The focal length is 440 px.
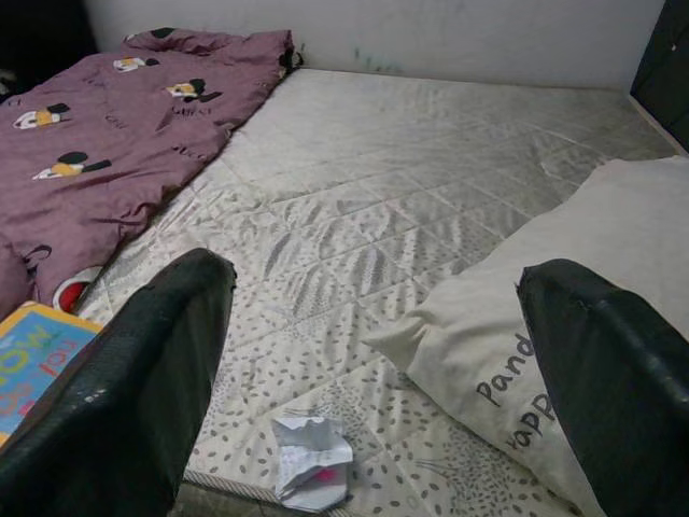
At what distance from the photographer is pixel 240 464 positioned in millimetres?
435

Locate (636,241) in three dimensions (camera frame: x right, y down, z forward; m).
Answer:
(0.311, -0.015, 0.465)

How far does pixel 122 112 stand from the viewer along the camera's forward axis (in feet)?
3.65

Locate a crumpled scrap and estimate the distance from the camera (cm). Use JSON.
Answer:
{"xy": [310, 462], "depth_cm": 41.0}

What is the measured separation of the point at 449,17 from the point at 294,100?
56.0 centimetres

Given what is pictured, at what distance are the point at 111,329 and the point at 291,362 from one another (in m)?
0.48

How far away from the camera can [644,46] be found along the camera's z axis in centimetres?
126.0

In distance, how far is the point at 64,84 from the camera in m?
1.26

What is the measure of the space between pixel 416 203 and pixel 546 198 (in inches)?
10.18

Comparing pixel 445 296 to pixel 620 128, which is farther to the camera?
pixel 620 128

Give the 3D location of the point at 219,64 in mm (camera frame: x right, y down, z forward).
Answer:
(-412, -623, 1408)

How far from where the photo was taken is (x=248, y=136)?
1.05 meters

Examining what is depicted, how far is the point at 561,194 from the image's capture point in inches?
33.92

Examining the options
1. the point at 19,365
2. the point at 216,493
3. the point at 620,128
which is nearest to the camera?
the point at 216,493

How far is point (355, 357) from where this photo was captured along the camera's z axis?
0.54 meters

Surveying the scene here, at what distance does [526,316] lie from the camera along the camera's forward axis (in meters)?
0.10

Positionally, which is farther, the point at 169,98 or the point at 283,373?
the point at 169,98

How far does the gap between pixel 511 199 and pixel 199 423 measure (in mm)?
843
